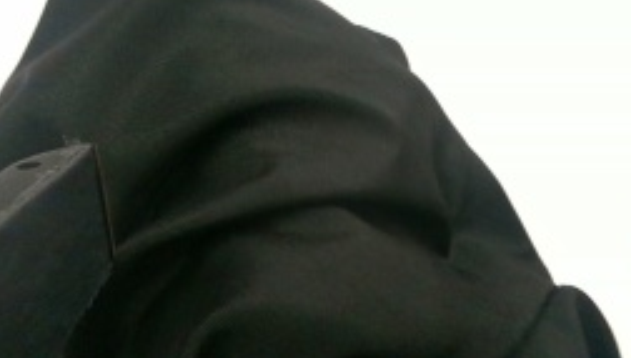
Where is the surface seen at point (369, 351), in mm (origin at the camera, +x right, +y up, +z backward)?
(9, -27, -84)

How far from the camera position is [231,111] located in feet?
0.372

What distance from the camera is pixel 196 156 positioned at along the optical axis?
11.5 cm

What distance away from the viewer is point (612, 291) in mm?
180

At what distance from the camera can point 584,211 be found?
0.192m

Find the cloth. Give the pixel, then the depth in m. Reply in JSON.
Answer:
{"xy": [316, 289], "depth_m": 0.087}

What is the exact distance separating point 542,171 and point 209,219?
14.4cm

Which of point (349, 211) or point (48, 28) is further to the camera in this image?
point (48, 28)

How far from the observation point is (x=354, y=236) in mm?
99

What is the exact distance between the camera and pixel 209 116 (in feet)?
0.373

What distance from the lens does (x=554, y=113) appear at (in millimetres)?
209

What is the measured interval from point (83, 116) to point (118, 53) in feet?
0.055

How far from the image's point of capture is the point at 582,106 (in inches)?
8.34

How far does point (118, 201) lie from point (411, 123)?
6.5 centimetres

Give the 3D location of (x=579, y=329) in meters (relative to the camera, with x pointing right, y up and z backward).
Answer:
(0.058, -0.033, -0.113)

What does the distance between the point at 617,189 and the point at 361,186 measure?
0.138m

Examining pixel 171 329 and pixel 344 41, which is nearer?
pixel 171 329

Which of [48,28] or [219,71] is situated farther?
[48,28]
